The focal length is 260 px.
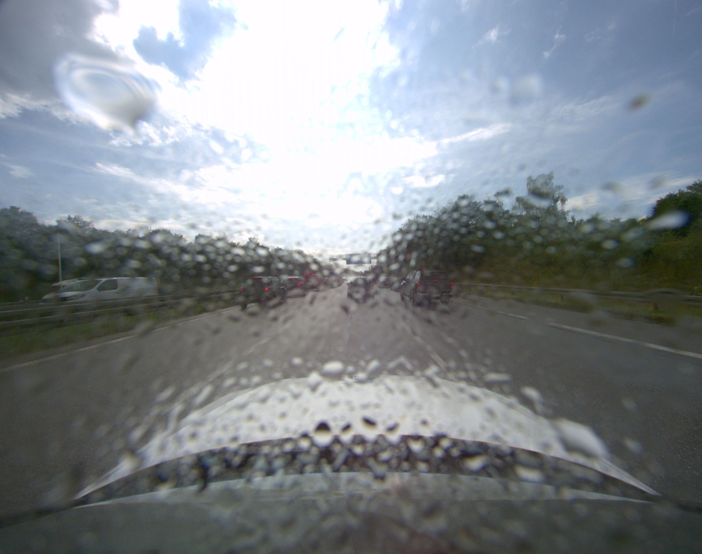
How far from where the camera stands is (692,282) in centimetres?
1289

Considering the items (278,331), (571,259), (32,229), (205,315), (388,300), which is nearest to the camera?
(278,331)

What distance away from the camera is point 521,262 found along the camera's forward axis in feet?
92.1

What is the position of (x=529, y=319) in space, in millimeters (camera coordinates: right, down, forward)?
(5645, 1418, 8530)

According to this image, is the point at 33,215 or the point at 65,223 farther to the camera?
the point at 65,223

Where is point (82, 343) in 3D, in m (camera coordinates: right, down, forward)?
(-6.86, 1.68, 6.60)

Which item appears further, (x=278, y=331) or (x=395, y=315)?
(x=395, y=315)

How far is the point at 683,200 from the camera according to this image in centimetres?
5060

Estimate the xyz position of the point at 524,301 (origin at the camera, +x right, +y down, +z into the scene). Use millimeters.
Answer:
(9547, 1435, 14866)

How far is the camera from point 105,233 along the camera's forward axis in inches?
2409

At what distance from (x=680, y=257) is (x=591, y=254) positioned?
19.8ft

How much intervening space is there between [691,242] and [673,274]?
245 cm

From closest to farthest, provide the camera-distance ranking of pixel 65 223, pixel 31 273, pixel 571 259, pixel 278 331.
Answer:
pixel 278 331
pixel 571 259
pixel 31 273
pixel 65 223

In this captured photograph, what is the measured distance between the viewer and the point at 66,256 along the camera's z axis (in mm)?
49503

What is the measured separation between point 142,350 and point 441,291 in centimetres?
1121

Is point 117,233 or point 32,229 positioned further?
point 117,233

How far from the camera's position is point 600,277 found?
17.9 m

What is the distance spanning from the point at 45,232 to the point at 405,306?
2807 inches

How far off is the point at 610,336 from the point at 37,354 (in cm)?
1296

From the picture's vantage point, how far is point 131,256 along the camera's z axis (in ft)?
205

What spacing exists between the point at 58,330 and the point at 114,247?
74260mm

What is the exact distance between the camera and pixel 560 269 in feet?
71.9

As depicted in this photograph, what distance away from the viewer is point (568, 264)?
2230 cm
